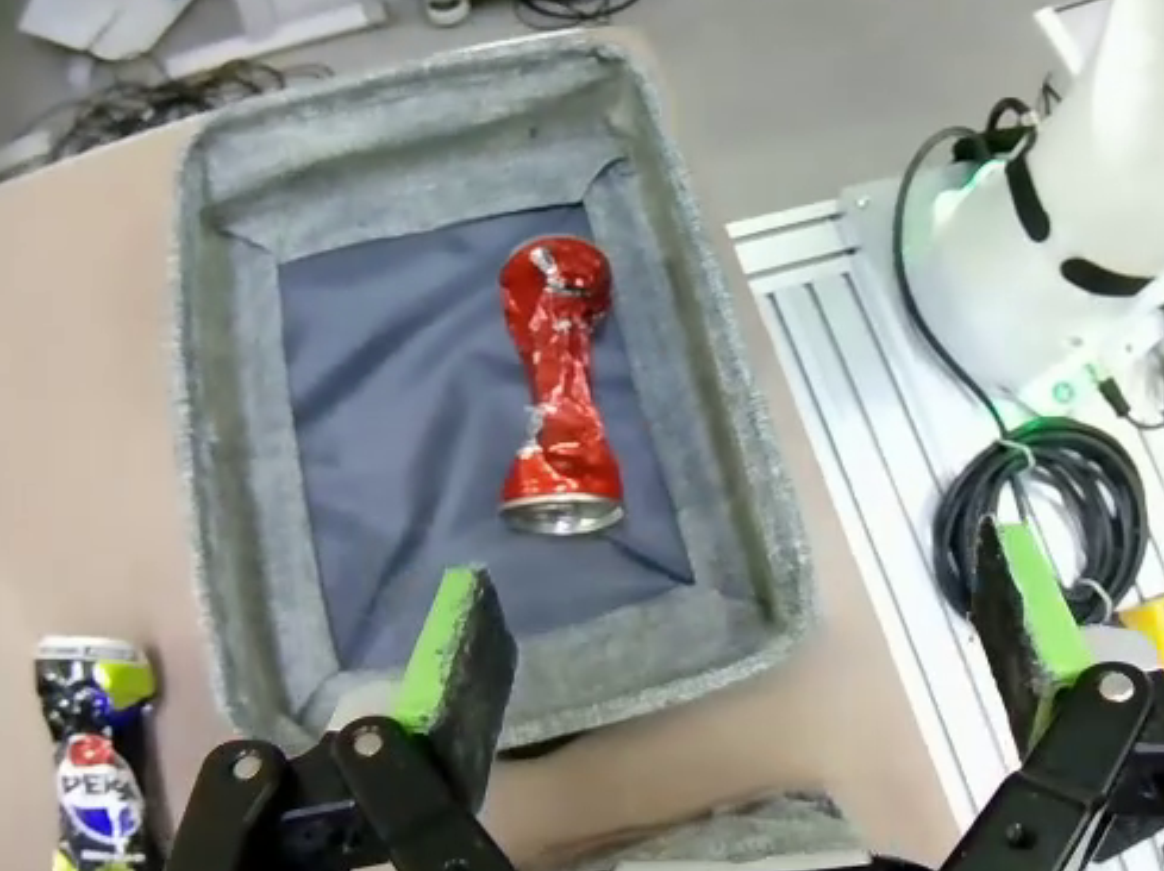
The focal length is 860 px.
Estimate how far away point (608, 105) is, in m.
0.428
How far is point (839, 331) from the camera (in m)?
0.601
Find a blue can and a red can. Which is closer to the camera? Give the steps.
Blue can: at (84, 803), depth: about 25.3 cm
Red can: at (558, 386), depth: about 35.7 cm
Depths: 25.3 < 35.7
Closer to the camera: blue can
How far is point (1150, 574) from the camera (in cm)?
55.9
